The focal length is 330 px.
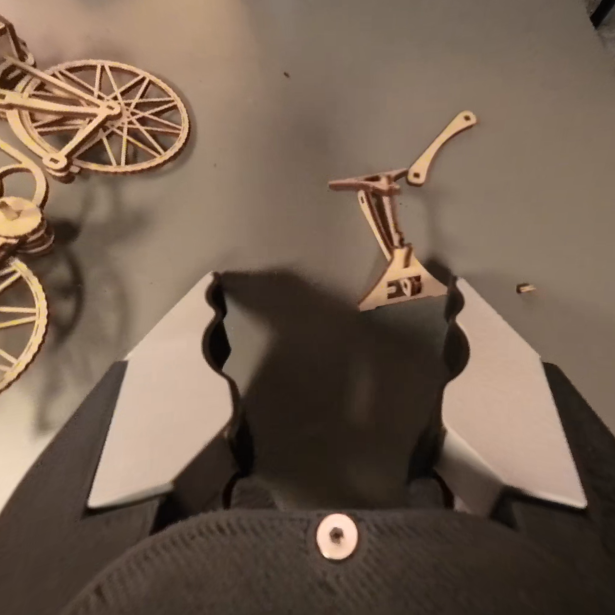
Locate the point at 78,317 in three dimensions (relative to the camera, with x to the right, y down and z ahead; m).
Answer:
(-0.095, 0.004, 0.152)

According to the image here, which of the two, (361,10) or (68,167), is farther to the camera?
(361,10)

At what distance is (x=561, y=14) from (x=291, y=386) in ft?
0.913

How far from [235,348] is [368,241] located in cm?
7.8

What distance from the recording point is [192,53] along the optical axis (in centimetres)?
19.1

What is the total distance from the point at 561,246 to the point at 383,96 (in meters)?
0.122

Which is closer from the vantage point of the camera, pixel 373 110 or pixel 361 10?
pixel 373 110

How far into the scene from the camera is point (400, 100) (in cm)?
17.9

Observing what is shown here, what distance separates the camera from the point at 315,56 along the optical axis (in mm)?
189

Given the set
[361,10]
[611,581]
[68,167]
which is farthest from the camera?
[361,10]

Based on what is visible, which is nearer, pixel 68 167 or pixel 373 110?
pixel 68 167

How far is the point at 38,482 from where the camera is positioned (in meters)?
0.066

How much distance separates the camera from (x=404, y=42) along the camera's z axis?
19.1 centimetres

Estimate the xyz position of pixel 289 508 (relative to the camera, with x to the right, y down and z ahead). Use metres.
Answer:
(-0.006, 0.076, 0.128)

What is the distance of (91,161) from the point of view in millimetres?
172

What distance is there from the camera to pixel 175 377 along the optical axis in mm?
86

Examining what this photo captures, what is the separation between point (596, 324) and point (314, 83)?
7.40 inches

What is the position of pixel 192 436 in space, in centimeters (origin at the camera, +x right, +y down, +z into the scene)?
(-2.3, 2.7, 7.1)

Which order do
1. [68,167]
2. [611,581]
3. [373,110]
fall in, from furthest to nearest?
[373,110] > [68,167] > [611,581]

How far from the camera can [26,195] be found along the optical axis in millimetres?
168

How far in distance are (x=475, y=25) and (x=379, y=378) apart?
219 millimetres

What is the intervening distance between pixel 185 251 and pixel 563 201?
189 millimetres

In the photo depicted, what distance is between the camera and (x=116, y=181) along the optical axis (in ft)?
0.558
